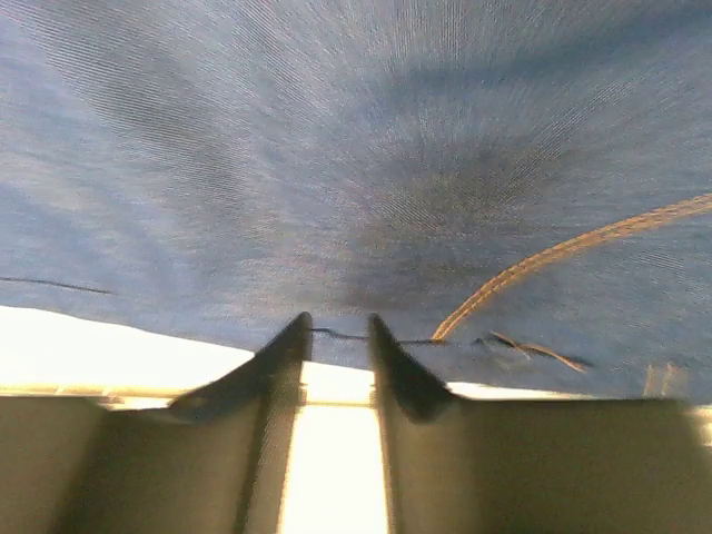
Q1. how far behind the denim near (367, 168), depth-wise, is the spot at pixel (65, 285)? Answer in cm. Just the number.
A1. 9.3

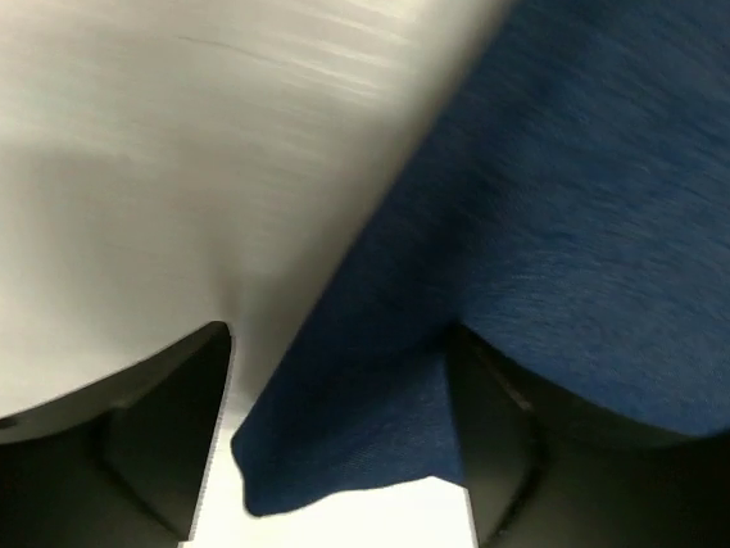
Q2. how far behind the denim near (594, 196), depth-wise, is the spot at pixel (536, 306)? Answer in cm. Just the number.
A2. 2.1

